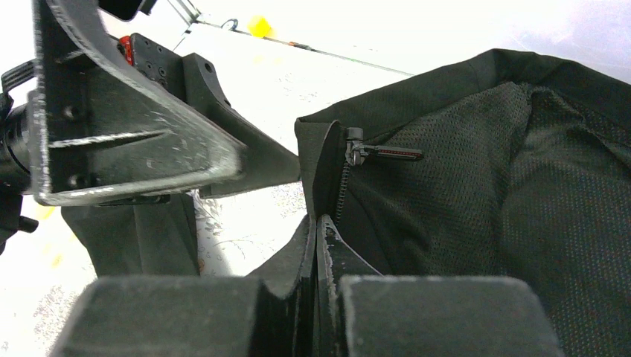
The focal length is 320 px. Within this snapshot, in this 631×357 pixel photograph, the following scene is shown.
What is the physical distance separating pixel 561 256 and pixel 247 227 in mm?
288

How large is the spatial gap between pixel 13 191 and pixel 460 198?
1.010 ft

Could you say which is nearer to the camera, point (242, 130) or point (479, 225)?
point (242, 130)

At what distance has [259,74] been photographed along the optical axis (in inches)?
19.12

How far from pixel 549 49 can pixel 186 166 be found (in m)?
0.342

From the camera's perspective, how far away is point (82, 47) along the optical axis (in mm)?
129

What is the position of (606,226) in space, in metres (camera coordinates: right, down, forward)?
(0.201, 0.031, 0.221)

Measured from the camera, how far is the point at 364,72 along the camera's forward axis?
0.397 m

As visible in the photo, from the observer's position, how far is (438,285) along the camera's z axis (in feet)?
0.109

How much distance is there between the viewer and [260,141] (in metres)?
0.188

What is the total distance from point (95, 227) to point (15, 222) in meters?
0.208

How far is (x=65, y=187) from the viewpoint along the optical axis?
13.3 cm

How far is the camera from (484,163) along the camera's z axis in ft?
0.818

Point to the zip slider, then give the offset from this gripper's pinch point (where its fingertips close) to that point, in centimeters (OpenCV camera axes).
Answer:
(353,152), offset (1.8, -3.2, 0.4)

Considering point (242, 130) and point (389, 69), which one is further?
point (389, 69)

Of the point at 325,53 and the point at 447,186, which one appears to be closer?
the point at 447,186

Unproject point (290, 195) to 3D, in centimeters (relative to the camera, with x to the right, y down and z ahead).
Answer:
(-3.1, 1.5, 36.1)

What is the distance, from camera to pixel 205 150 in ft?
0.422
